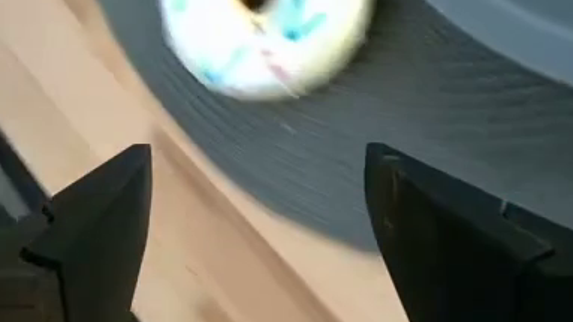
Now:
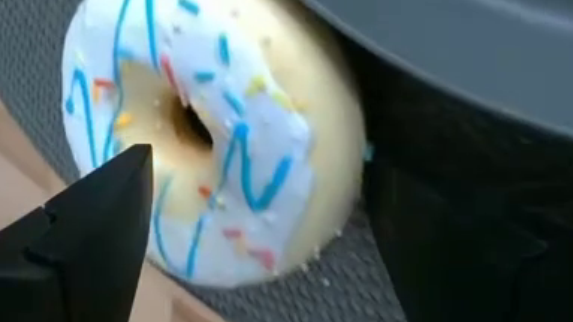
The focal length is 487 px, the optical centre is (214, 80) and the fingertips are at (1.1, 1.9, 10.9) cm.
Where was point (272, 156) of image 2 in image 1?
[311, 11]
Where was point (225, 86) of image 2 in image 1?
out of view
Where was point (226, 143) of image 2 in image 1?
out of view
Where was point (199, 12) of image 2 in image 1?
out of view
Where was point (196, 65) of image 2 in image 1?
out of view
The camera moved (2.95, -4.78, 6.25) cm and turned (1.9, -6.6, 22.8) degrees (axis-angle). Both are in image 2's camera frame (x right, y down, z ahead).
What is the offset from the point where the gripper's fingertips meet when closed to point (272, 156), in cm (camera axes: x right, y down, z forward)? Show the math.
Match in image 1: (311, 11)
Lens distortion: small
Without the rotation = (311, 11) rotated by (-1.9, 6.6, -22.8) degrees = (336, -19)
Parallax in y = -19 - 156 = -175 px
Pixels from centre = -19 - 80 = -99 px
Depth = (focal length · move down - pixels from centre · move ahead) / parallax = (487 · (-4.78) - (-99) · 6.25) / (-175) = (-2327.86 - (-618.75)) / (-175) = -1709.11 / (-175) = 9.8 cm
Right of the camera = (x - centre x) · depth / focal length = (272 - 214) · 9.8 / 487 = 1.2 cm
Down from the camera = (y - centre y) · depth / focal length = (156 - 80) · 9.8 / 487 = 1.5 cm
Offset = (right, down, depth) - fingertips = (1.2, 1.5, 9.8) - (1.1, 1.9, 10.9) = (0.1, -0.4, -1.1) cm
Between the fingers? yes
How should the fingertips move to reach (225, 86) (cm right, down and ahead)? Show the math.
Match in image 1: out of view, so can't triangulate
Estimated depth ≈ 9.6 cm
Right of the camera = (x - centre x) · depth / focal length = (225 - 214) · 9.6 / 487 = 0.2 cm
Down from the camera = (y - centre y) · depth / focal length = (86 - 80) · 9.6 / 487 = 0.1 cm
Offset = (right, down, depth) - fingertips = (0.2, 0.1, 9.6) - (1.1, 1.9, 10.9) = (-0.9, -1.8, -1.3) cm
Between the fingers? no
